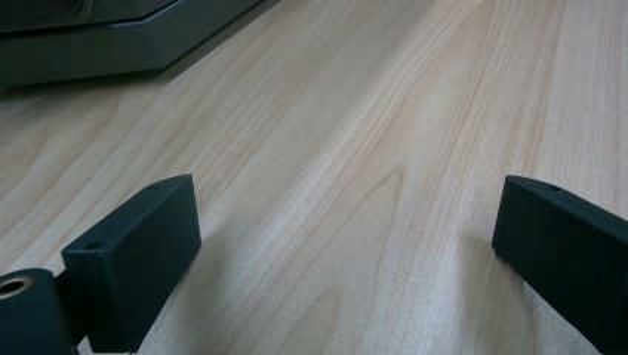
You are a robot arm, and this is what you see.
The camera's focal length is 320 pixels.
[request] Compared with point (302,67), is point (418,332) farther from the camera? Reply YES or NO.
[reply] NO.
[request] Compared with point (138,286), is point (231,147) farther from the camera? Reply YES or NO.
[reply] YES.
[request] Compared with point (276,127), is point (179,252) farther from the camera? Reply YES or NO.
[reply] NO.
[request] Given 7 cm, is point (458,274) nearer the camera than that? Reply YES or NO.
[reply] NO.
